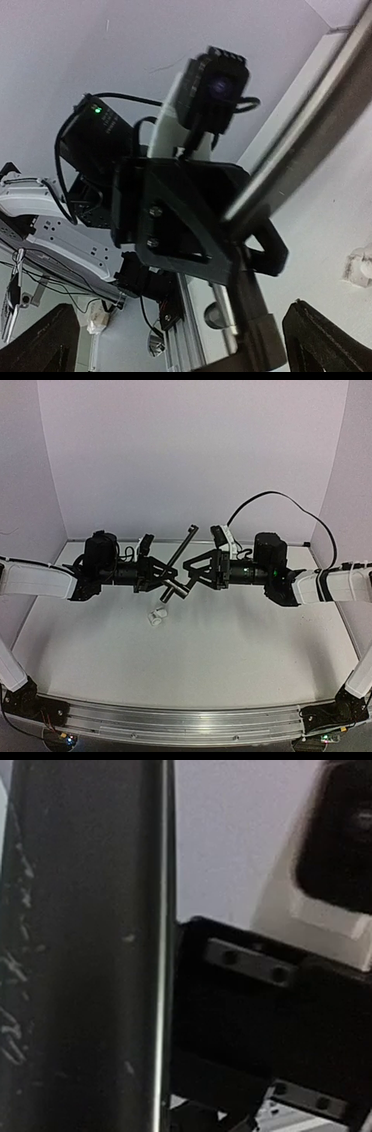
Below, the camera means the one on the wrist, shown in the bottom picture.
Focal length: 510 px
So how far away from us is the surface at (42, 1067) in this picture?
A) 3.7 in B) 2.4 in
B
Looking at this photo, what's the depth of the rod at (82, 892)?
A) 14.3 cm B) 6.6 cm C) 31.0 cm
B
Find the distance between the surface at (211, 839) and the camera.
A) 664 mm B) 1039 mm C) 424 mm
A
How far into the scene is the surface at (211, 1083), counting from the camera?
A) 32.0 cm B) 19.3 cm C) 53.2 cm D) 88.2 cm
B
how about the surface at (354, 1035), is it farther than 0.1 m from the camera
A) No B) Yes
B
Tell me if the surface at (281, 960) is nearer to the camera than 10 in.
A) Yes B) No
A
